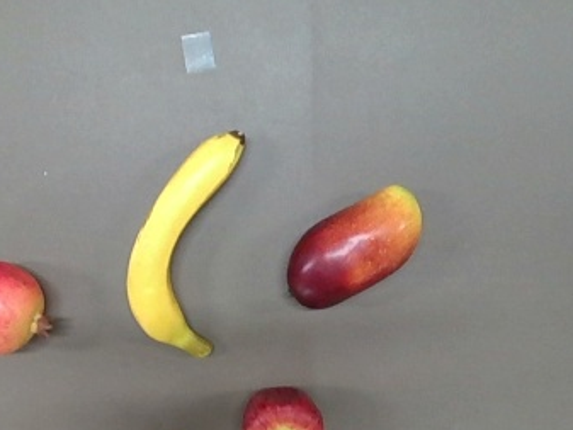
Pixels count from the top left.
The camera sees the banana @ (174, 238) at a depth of 52.5cm.
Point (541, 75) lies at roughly 57.3cm from the camera.
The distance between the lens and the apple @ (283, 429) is 51.3cm.
